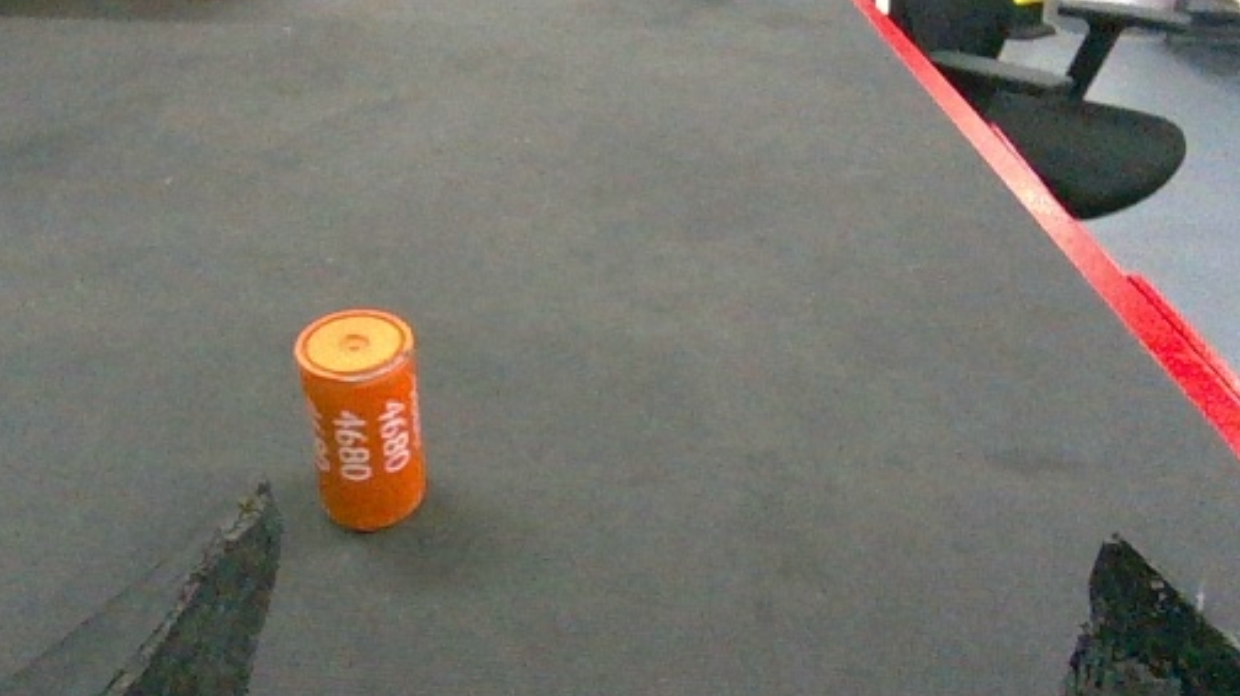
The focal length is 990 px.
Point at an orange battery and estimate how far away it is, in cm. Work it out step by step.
Location: (360, 419)
Edges: (347, 311), (388, 526)
Span in pixels = √((388 - 347)² + (526 - 311)²) = 219 px
True span ≈ 9.0 cm
Depth = focal length · true span / span in pixels = 990 · 9.0 / 219 = 40.7 cm
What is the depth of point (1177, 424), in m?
0.487
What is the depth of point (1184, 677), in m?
0.081
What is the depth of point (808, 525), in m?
0.420
